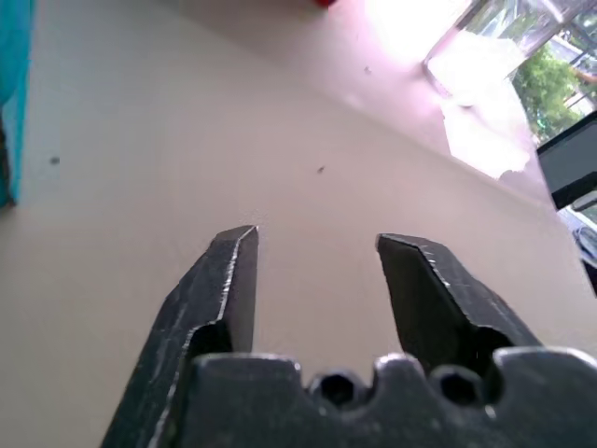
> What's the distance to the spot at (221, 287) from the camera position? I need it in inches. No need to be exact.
approx. 3 inches
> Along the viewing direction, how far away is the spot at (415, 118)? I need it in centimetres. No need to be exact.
approx. 32 centimetres
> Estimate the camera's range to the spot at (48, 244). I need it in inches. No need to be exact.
approx. 5 inches
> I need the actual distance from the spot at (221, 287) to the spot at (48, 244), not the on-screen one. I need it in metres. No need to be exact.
approx. 0.09 metres
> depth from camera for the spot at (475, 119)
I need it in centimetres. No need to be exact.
approx. 40 centimetres
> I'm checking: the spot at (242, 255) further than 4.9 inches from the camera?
no
